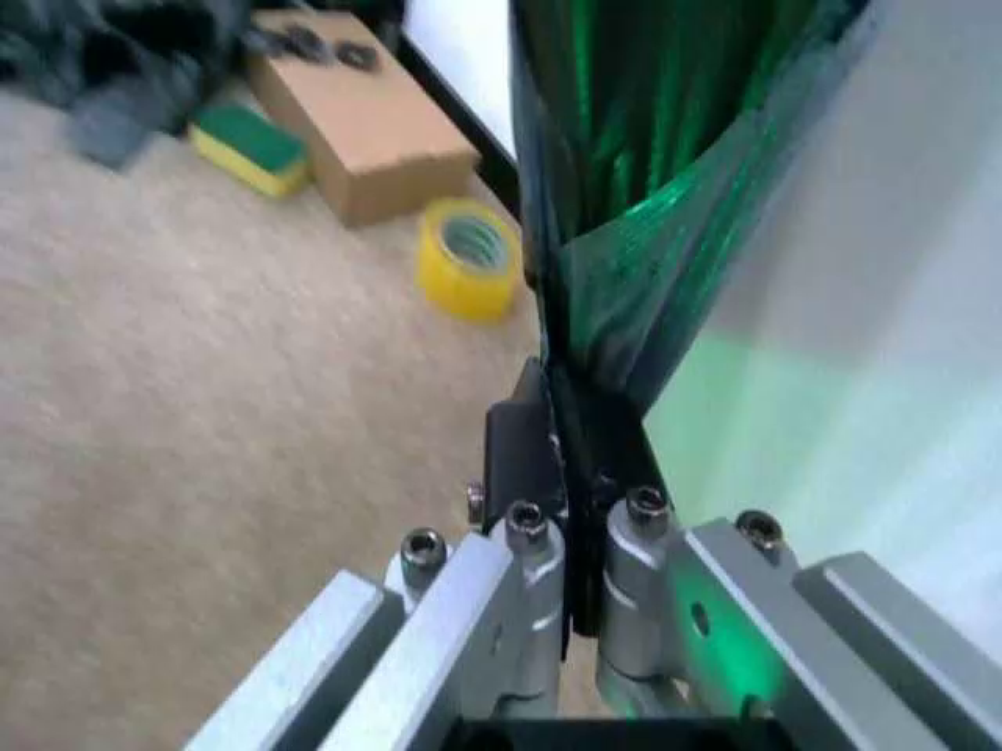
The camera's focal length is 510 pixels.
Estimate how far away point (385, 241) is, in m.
0.596
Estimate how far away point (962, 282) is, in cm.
36.1
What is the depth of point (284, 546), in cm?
36.2
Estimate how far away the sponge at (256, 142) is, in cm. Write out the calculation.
True size ≈ 7.1 cm
Endpoints: (234, 176), (270, 121)
Size in pixels = √((270 − 234)² + (176 − 121)²) = 66 px
Distance from the camera = focal length × true size / size in pixels = 510 × 7.1 / 66 = 54.9 cm
